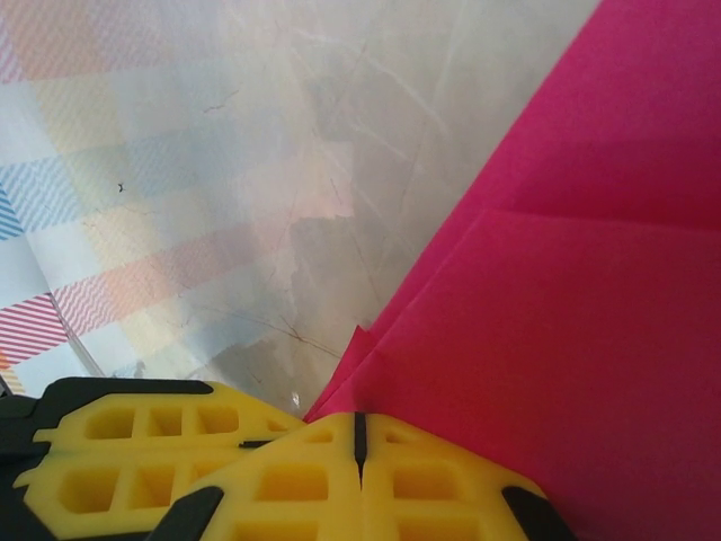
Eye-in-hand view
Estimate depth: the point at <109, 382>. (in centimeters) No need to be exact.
Approximately 12 cm.
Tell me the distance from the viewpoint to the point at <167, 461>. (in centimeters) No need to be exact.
Roughly 9 cm.
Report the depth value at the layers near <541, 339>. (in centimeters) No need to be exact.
Approximately 5 cm.
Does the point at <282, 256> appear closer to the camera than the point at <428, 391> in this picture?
no
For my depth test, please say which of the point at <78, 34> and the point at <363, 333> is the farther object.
The point at <78, 34> is farther.
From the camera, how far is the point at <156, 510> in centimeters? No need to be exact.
9 cm.
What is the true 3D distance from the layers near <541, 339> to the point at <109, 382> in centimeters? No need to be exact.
The distance is about 11 cm.
